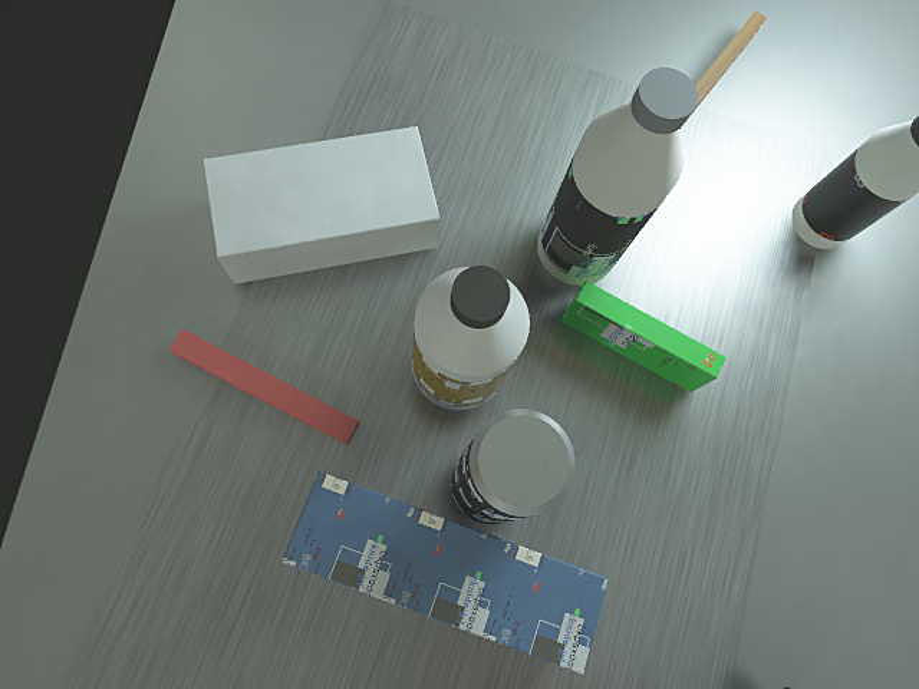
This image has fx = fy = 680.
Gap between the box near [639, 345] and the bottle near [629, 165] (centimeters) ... 1.4
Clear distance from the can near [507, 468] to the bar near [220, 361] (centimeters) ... 7.1
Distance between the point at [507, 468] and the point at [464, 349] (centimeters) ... 7.1
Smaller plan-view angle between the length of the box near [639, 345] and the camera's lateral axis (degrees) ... 29
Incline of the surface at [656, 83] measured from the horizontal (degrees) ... 0
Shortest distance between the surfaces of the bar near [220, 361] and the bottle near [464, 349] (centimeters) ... 4.7
